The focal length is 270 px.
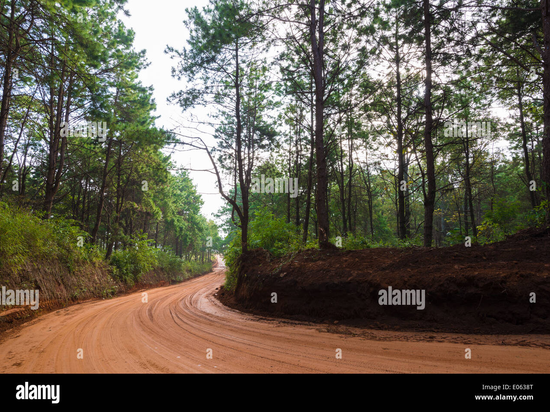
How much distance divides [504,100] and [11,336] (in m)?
24.1

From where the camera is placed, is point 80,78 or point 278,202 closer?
point 80,78

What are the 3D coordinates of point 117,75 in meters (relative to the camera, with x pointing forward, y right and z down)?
(12.26, -7.16, -5.90)

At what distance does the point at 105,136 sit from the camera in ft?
54.4

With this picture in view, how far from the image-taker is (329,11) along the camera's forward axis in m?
9.62

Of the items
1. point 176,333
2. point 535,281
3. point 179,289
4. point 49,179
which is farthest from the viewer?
point 179,289

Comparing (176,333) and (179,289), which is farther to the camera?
(179,289)

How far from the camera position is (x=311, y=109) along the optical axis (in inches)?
644

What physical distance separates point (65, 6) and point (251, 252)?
29.4 ft

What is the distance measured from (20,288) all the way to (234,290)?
20.9 feet

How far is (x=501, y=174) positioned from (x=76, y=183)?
45008mm

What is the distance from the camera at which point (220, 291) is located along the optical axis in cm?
1331

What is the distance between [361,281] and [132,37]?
19.0 m

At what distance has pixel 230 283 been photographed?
466 inches

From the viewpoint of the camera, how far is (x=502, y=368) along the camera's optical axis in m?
3.00

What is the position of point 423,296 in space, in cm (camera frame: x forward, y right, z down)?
(507, 279, 170)

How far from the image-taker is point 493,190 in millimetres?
24413

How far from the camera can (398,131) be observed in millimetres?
12817

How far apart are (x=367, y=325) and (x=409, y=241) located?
5.83 meters

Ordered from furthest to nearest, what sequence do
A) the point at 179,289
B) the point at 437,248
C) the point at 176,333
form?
1. the point at 179,289
2. the point at 437,248
3. the point at 176,333

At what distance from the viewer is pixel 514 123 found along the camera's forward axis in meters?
17.4

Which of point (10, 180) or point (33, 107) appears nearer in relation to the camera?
point (33, 107)

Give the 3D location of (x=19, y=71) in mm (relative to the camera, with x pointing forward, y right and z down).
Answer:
(8868, -8408, -4415)
